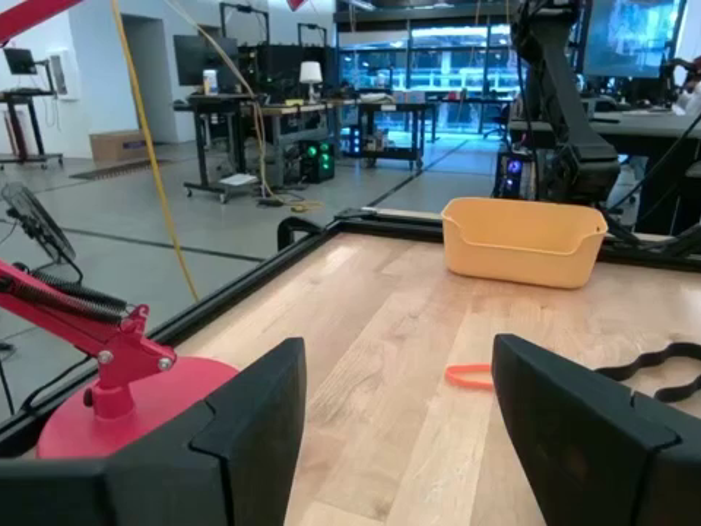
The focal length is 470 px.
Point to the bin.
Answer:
[525, 241]

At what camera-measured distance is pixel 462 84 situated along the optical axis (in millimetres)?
4817

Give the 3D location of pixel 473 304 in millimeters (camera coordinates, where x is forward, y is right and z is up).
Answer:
(552, 144, -49)

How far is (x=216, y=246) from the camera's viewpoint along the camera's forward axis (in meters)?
3.334

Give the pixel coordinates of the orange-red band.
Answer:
(469, 379)

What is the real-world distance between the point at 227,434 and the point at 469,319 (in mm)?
478

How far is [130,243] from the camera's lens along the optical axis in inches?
133.41

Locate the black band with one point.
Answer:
(663,363)

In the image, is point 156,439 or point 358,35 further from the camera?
point 358,35

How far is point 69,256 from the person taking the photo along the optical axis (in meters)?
2.823

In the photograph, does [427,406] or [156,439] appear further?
[427,406]

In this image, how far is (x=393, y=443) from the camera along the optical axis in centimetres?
33.8

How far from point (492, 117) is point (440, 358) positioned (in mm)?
4886

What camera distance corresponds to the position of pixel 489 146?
16.778 ft

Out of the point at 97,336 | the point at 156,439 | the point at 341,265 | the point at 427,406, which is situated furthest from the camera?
the point at 341,265

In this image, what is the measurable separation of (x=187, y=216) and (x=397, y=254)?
3.658 meters

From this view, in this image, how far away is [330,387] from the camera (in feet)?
1.315

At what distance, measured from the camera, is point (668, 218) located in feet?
3.832

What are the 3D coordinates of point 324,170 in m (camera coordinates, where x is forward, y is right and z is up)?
(4.982, -0.269, 0.971)

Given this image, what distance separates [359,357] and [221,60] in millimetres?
4510
